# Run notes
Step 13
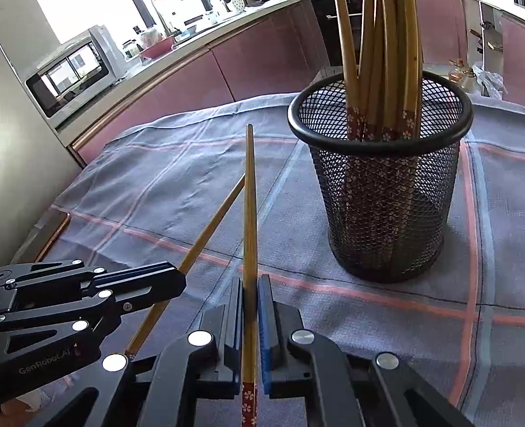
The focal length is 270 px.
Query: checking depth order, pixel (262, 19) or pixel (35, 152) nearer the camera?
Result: pixel (35, 152)
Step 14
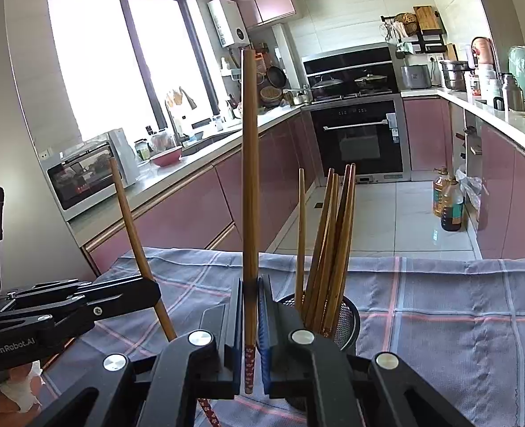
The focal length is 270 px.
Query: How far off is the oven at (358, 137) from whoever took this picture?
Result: 2208mm
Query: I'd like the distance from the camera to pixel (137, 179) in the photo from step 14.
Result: 1071mm
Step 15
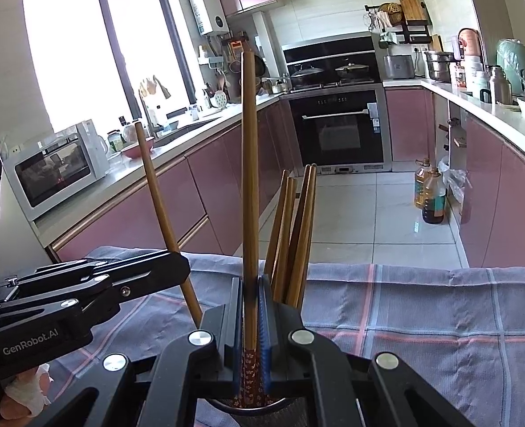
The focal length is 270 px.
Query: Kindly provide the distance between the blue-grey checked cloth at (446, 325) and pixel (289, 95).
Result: 2275mm
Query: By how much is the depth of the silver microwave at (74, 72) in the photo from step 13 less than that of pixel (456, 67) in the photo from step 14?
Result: 669mm
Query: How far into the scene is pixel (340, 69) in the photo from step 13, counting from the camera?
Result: 2100mm
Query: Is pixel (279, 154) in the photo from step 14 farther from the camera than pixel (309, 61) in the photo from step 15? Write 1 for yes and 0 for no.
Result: 0
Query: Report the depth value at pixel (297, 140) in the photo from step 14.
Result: 2285mm
